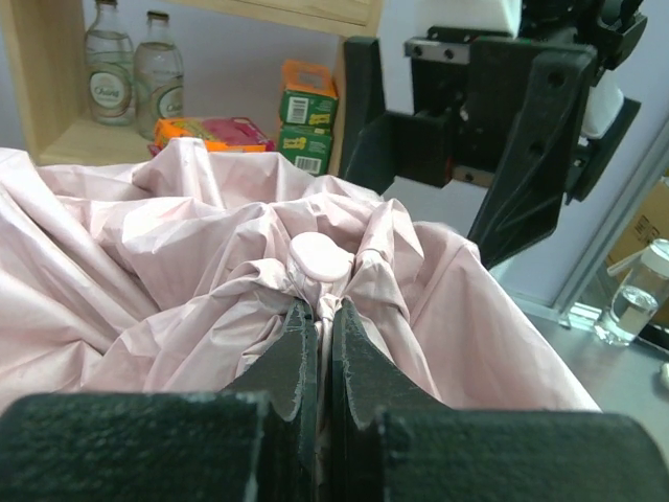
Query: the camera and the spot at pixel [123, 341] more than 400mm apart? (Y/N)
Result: N.
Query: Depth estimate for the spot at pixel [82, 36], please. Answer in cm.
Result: The depth is 62.6cm.
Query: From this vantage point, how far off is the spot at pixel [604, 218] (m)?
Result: Close to 0.768m.
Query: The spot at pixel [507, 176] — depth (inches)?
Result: I'd estimate 8.8in.
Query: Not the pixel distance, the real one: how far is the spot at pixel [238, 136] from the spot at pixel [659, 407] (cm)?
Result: Around 77.1cm.
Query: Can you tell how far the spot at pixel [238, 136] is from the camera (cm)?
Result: I'd estimate 62.6cm.
